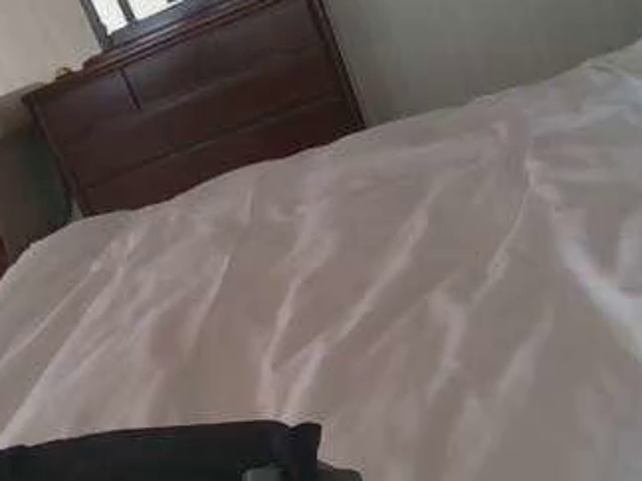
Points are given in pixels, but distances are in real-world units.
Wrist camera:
Going straight from point 611,66 to point 347,307 covers 0.76 m.
As far as I can tell, point 460,436 is 0.49 m from the camera.
From point 460,436 to point 191,99 it is 2.51 m.
In this photo, of point 252,10 and point 347,307, the more distant one is point 252,10.
Point 252,10 and point 244,173 sit about 1.50 m from each other.
The depth of point 232,92 is 2.84 m.
Comparing how far point 191,99 and point 244,173 are from the camera, the farther is point 191,99.
